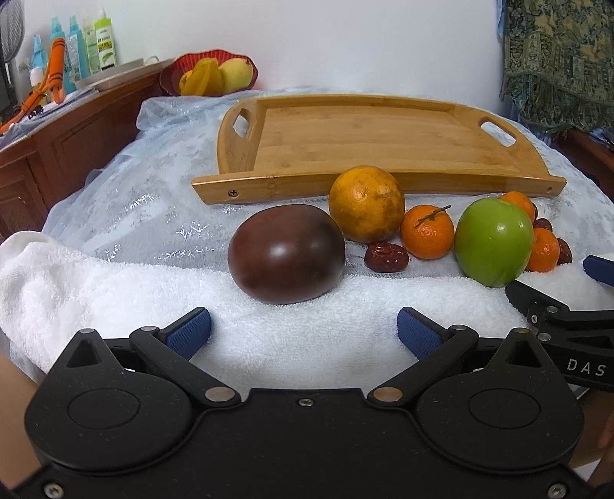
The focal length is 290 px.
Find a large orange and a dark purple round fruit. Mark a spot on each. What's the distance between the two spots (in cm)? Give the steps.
Large orange: pixel (365, 198), depth ≈ 17.6 cm
Dark purple round fruit: pixel (286, 253), depth ≈ 14.0 cm
Gap across the image ≈ 5.7 cm
Depth gap = 17.6 - 14.0 = 3.6 cm
Total distance = √(gap across the image² + depth gap²) = √(5.7² + 3.6²) = 6.7 cm
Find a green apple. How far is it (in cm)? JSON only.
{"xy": [493, 240], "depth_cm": 14.7}
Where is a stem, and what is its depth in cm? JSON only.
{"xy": [431, 215], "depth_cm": 17.8}
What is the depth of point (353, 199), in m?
0.178
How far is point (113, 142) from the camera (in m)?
0.396
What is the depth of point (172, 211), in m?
0.229
